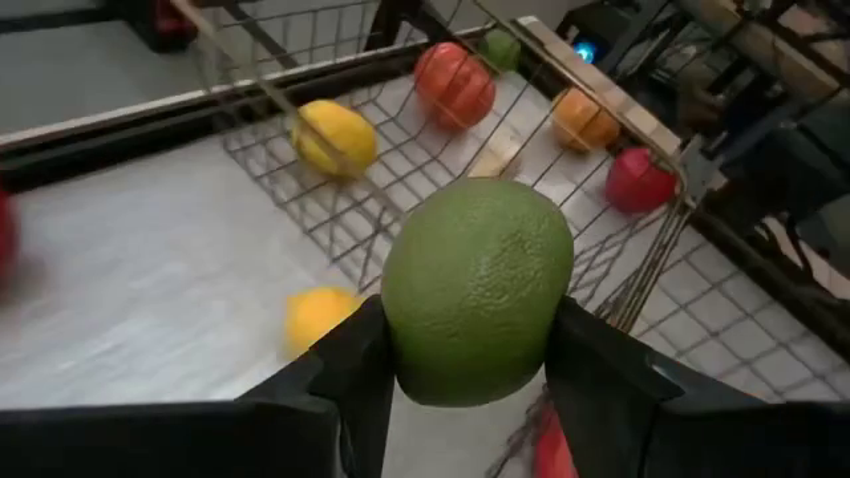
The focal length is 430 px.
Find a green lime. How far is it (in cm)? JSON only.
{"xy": [474, 288], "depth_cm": 8.4}
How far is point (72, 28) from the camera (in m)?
1.409
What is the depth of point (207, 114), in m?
0.314
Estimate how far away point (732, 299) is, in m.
0.466
